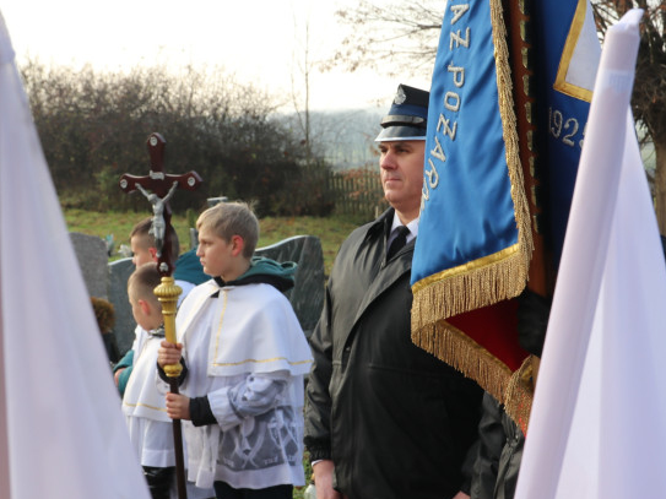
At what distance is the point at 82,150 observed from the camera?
26608 mm

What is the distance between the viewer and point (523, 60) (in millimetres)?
2008

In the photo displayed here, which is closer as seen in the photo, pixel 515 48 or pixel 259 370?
pixel 515 48

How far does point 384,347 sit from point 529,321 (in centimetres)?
128

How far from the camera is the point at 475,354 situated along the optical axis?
2.35 meters

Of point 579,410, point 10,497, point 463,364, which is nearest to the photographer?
point 10,497

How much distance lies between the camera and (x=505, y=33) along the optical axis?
1999mm

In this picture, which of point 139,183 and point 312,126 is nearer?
point 139,183

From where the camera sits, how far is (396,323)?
3.39 meters

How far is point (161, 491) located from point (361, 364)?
1654mm

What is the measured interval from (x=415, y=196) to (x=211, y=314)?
4.62 feet

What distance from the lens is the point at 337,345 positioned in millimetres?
3653

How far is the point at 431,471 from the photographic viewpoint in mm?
3350

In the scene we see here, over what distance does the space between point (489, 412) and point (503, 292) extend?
1.22 metres

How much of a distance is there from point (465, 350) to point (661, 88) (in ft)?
52.6

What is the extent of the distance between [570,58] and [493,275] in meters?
0.43

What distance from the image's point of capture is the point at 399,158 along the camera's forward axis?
3.49m

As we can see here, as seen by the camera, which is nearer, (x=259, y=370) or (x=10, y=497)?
(x=10, y=497)

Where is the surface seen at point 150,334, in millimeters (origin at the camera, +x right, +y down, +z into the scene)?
(-812, 378, 4786)

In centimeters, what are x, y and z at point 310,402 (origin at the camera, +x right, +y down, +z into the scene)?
(-8, 56, 390)

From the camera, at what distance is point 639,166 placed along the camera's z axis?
143cm

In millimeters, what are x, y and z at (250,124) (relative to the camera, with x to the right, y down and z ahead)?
(-1959, -2992, 25936)

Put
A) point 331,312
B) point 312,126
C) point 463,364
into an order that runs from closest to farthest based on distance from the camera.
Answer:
1. point 463,364
2. point 331,312
3. point 312,126
